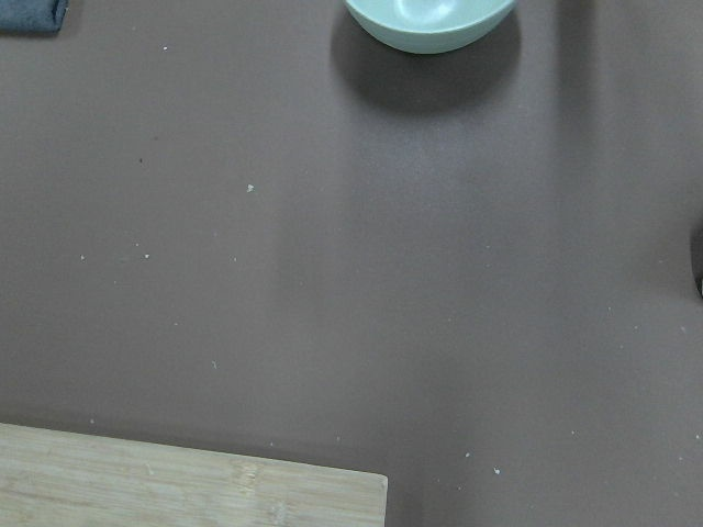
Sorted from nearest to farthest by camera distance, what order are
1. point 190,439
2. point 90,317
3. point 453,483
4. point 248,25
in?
point 453,483
point 190,439
point 90,317
point 248,25

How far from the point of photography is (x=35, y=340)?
0.365 metres

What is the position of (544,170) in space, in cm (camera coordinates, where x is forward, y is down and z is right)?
(34.0, -6.1, 12.8)

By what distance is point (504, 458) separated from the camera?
12.22 inches

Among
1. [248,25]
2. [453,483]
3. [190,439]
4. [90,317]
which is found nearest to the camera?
[453,483]

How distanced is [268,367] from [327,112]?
18.5cm

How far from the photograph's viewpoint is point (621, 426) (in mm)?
305

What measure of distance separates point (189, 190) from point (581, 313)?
0.281m

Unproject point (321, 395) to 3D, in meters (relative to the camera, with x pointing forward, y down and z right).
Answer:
(0.332, 0.087, -0.021)

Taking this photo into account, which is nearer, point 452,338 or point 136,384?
point 452,338

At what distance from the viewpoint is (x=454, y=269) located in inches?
13.20

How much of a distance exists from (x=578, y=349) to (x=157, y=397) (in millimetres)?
277

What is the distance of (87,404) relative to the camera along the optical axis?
0.351 metres

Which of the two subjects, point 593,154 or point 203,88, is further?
point 203,88

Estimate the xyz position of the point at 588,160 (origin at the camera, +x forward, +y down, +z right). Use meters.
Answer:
(0.337, -0.067, 0.156)

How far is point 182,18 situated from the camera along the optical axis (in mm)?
398

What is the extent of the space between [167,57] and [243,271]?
18.3 centimetres

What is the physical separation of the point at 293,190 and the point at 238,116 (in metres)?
0.073

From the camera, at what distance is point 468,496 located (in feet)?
1.014

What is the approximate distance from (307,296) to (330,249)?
36mm

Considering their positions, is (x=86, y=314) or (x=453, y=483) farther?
(x=86, y=314)

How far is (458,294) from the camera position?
0.332 m

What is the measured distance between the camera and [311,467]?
1.019 ft
